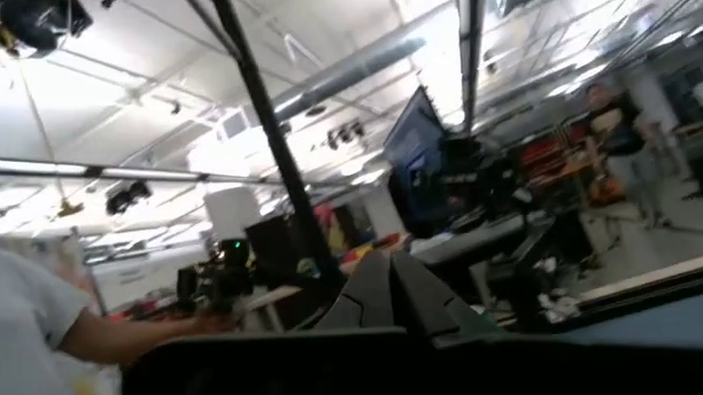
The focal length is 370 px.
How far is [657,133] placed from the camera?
4664 mm

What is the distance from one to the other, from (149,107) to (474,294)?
3.181 m

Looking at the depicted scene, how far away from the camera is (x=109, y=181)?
3.779 m

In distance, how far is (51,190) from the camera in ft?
11.407

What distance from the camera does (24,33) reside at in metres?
1.808

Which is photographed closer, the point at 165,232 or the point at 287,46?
the point at 287,46

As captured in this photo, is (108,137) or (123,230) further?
(123,230)

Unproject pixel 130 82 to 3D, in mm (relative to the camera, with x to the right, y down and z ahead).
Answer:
(-1710, -892, 2885)

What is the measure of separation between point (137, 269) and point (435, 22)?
3928mm

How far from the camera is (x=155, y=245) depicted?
416.7 cm

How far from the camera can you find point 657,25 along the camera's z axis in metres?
4.750

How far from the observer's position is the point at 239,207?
4057 millimetres

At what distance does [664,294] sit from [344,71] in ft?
11.060

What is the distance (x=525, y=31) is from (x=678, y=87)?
2128mm

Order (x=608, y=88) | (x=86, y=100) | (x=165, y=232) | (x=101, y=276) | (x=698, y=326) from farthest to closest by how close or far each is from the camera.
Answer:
(x=608, y=88) → (x=165, y=232) → (x=101, y=276) → (x=86, y=100) → (x=698, y=326)

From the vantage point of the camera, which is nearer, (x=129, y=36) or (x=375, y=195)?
(x=129, y=36)

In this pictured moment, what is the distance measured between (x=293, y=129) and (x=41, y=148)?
2.503 meters

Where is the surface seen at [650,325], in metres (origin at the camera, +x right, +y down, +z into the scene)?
(0.480, 0.206, 0.584)

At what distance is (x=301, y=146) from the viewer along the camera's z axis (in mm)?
4920

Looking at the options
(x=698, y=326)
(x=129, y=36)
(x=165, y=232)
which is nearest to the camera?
(x=698, y=326)

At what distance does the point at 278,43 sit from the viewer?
313.3 centimetres

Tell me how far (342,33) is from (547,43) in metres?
3.163

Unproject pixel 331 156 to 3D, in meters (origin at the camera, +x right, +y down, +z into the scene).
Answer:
(-0.261, -0.533, 4.913)
